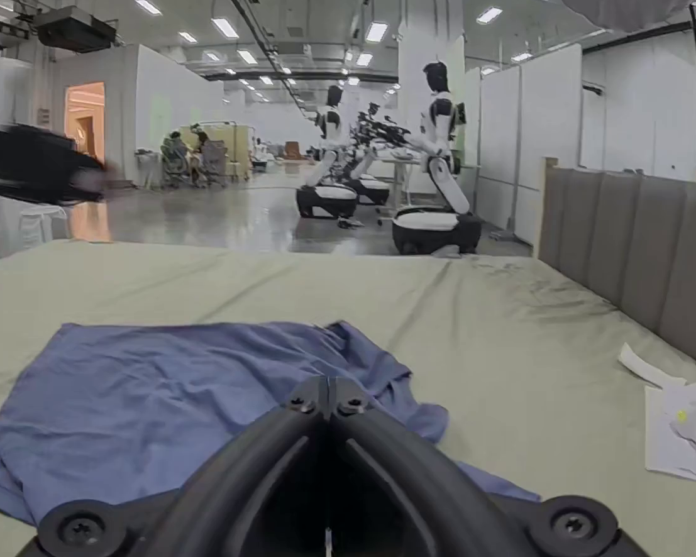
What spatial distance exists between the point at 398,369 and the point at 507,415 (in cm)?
18.6

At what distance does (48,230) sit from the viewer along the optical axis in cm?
216.4

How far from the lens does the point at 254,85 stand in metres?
7.601

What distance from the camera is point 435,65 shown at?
2455 mm

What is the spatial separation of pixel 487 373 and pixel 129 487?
550 mm

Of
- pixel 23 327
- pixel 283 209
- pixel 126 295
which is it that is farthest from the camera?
pixel 283 209

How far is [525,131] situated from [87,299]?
3.654 metres

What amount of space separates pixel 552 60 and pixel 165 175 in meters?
7.026

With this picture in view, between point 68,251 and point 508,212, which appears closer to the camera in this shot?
point 68,251

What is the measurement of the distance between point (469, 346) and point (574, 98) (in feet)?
8.698

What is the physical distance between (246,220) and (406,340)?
386.4 centimetres

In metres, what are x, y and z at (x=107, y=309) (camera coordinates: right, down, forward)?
(-0.537, 0.086, 0.690)

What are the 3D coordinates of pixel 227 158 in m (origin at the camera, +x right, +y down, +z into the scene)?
(-2.648, -2.620, 7.278)

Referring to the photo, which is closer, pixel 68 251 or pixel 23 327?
pixel 23 327

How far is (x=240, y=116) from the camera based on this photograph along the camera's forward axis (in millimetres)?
7730

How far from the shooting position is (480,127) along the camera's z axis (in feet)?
13.598

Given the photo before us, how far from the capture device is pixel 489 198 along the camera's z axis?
4036mm

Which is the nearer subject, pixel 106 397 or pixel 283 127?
pixel 106 397

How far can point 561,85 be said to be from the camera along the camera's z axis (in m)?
2.339

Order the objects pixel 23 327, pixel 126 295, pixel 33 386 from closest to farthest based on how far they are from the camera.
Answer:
pixel 33 386, pixel 23 327, pixel 126 295

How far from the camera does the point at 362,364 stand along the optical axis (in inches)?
22.86

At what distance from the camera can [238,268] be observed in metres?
1.032

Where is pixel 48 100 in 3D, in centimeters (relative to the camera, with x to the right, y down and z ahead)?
(-666.6, -374.2, 536.5)
